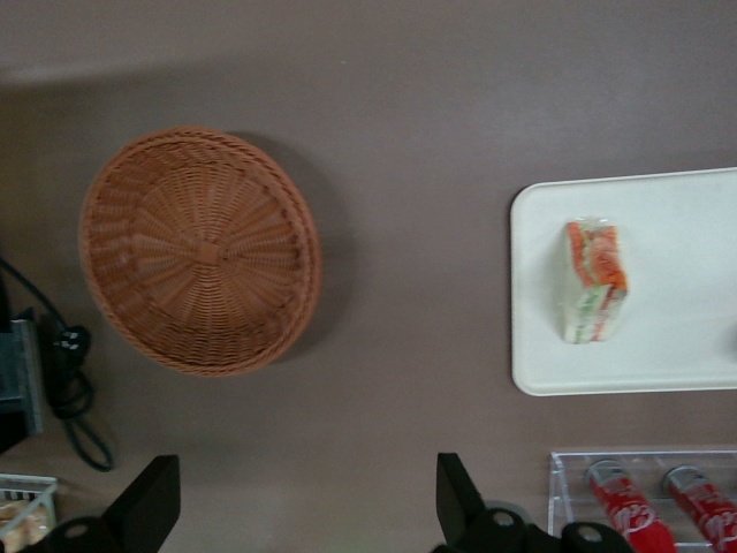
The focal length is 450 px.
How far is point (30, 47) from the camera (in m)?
0.526
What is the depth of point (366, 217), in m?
0.535
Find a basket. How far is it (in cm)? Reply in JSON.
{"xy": [200, 242], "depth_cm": 54.8}
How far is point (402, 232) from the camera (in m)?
0.536
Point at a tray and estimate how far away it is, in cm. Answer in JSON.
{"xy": [674, 342], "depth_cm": 53.5}
